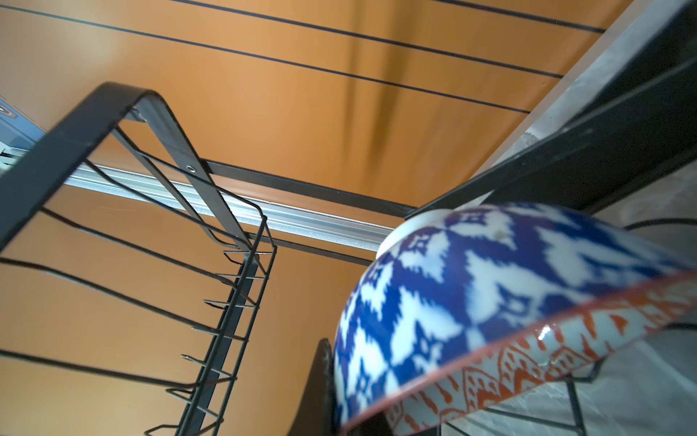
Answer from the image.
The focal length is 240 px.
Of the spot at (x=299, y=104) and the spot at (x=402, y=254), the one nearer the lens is the spot at (x=402, y=254).
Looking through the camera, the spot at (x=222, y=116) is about 13 inches away.
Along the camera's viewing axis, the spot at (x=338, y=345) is 3 inches out.
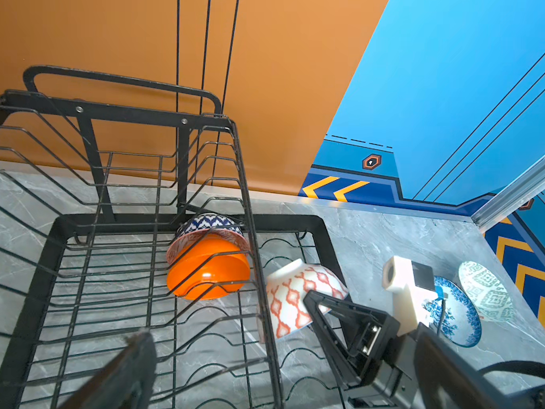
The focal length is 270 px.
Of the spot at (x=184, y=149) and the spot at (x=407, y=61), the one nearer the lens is the spot at (x=184, y=149).
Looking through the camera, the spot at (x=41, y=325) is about 13 inches away.
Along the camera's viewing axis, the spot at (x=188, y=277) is 14 inches out.
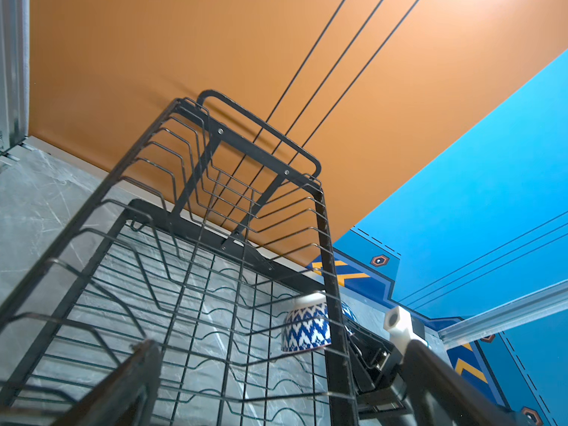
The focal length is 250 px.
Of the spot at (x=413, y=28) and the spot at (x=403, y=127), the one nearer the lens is the spot at (x=413, y=28).
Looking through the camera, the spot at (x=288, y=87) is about 15 inches away.
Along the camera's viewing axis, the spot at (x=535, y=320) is 28 inches out.
